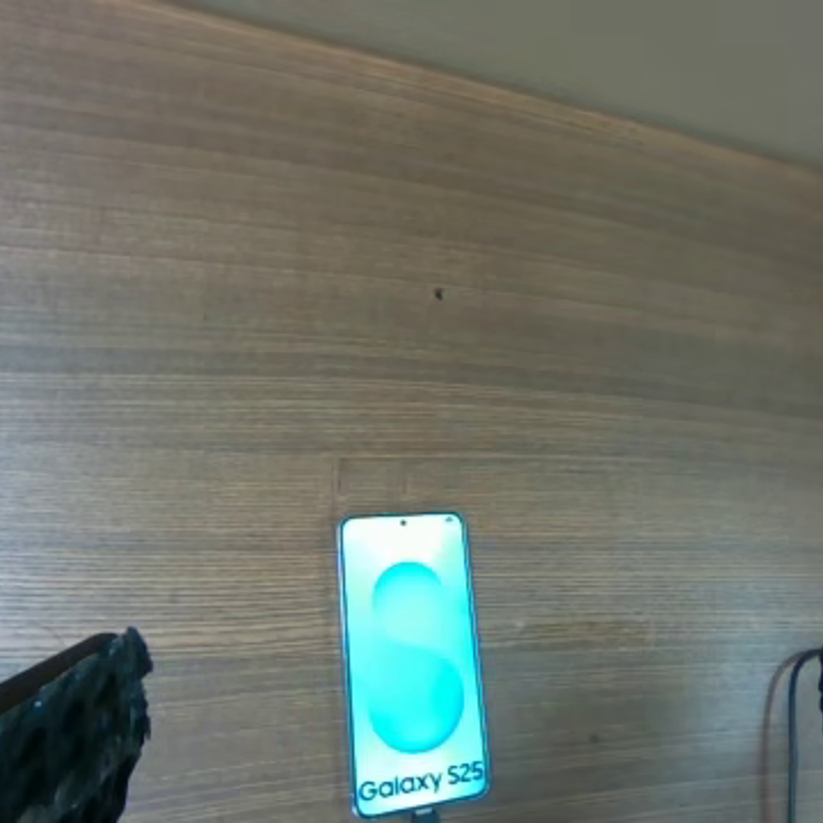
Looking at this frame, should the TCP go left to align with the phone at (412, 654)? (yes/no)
yes

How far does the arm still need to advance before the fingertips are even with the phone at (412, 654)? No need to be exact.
approximately 21cm

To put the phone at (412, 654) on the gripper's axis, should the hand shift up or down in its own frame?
down

